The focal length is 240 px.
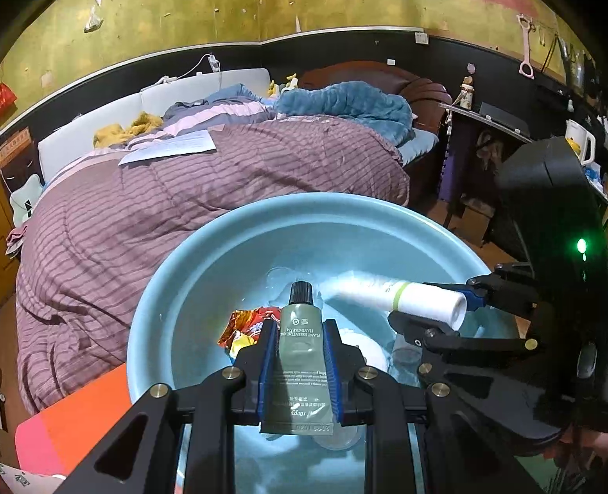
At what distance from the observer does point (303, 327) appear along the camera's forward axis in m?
0.108

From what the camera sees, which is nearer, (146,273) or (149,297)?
(149,297)

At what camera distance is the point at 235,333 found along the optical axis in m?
0.184

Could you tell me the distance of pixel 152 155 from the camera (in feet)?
1.412

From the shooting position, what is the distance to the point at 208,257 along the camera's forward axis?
0.195 metres

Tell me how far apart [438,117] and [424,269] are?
144.0cm

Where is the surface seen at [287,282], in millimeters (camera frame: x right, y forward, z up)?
(-17, 252, -38)

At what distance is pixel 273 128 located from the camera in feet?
2.029

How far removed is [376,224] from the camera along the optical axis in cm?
23.3

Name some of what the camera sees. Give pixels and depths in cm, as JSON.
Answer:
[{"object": "green hand cream tube", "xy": [300, 354], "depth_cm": 9.8}, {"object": "blue blanket", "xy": [348, 104], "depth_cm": 101.3}, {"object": "light blue basin", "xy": [176, 268], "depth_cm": 16.6}, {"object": "striped purple quilt", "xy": [184, 198], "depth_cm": 40.7}]

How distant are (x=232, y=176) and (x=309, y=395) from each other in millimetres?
455

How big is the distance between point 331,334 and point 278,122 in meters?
0.758

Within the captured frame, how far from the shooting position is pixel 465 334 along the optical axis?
152mm

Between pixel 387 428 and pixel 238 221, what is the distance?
198 millimetres

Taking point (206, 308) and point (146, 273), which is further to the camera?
point (146, 273)

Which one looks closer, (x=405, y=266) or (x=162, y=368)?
(x=162, y=368)

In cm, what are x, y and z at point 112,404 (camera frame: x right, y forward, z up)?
(-19.3, 14.3, -15.3)

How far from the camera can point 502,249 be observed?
1.123 meters
